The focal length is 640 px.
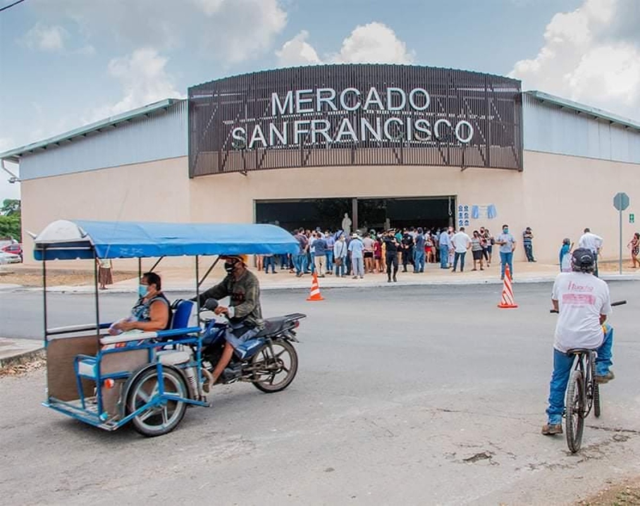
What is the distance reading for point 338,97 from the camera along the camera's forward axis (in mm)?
26234

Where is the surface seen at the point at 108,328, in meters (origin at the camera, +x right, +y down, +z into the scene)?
(-2.23, 0.80, 6.77)

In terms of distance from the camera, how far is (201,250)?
6.46 m

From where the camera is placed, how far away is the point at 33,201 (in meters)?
36.9

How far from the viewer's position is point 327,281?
23.3 m

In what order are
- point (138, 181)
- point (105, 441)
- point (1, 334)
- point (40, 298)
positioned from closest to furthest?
1. point (105, 441)
2. point (1, 334)
3. point (40, 298)
4. point (138, 181)

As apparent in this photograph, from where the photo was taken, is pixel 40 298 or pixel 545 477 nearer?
pixel 545 477

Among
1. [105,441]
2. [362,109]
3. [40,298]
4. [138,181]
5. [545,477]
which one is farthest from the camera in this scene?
[138,181]

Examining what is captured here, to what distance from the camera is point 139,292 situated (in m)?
6.76

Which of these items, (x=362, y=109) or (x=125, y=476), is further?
(x=362, y=109)

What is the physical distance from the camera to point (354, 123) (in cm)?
2612

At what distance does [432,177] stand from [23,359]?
2151cm

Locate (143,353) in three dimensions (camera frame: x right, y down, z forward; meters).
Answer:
(-1.68, 0.96, 6.11)

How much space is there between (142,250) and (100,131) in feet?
97.0

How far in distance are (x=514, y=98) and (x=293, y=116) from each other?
1005 centimetres

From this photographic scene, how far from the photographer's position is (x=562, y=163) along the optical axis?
31203 mm

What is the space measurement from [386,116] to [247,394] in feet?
66.8

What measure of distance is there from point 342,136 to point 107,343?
69.2 feet

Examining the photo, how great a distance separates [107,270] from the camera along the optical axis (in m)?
23.5

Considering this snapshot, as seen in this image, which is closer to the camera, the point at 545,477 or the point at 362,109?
the point at 545,477

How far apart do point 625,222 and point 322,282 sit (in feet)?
66.7

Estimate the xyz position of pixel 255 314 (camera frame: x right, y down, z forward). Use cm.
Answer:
(-73, 68, 719)

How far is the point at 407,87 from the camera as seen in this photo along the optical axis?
26.5 m
